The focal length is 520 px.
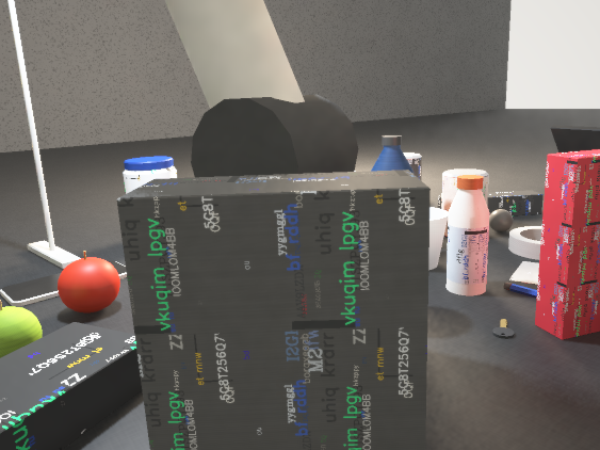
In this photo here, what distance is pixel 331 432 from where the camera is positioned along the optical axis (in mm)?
295

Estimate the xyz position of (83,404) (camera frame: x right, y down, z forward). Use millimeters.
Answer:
(-166, 138, 400)

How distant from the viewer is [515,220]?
3.163 feet

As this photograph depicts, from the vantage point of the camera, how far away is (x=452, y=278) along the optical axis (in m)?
0.635

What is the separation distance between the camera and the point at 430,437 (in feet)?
1.238

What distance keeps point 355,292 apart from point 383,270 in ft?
0.062

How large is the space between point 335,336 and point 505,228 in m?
0.683

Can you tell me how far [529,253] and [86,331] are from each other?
1.964ft

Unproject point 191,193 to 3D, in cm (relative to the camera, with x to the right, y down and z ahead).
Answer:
(-5.6, -1.6, 26.9)

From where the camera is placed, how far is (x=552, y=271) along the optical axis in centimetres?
50.9

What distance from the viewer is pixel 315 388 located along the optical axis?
0.288 m

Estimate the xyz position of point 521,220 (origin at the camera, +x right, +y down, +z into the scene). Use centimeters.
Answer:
(41.7, -0.9, 96.2)

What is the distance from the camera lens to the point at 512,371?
1.503 feet

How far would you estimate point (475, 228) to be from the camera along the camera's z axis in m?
0.606

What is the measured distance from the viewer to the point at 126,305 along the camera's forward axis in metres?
0.649

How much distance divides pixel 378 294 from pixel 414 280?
0.78 inches

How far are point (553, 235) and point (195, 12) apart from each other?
391mm

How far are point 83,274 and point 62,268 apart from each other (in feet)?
0.740
